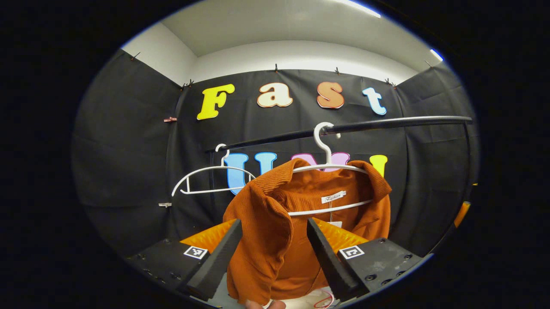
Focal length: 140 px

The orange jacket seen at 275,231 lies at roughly 17.9 cm from the camera.
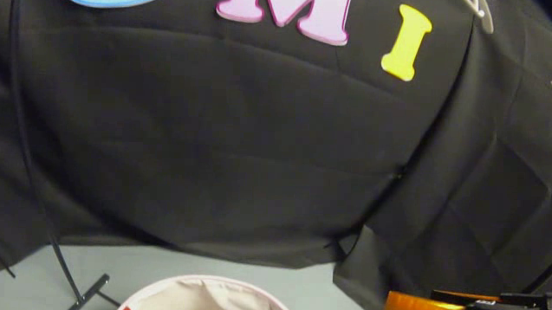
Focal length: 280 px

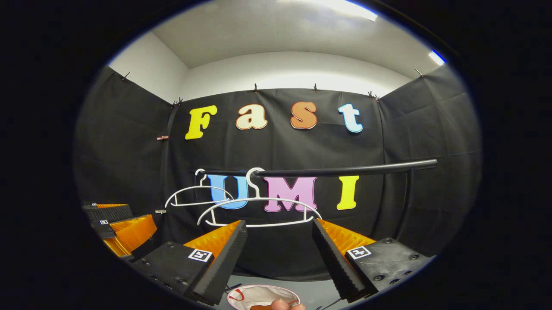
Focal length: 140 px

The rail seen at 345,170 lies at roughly 23.7 cm from the camera.
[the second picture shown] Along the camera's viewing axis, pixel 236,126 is 70.7 cm out.
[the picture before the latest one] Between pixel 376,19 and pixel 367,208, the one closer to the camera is pixel 376,19.
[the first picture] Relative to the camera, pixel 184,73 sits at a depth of 113.6 cm.
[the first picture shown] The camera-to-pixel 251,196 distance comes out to 20.7 cm.
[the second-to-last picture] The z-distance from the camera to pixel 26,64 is 42.3 cm.
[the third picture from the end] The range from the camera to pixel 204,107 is 86.2 cm.
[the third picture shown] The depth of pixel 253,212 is 81.7 cm.
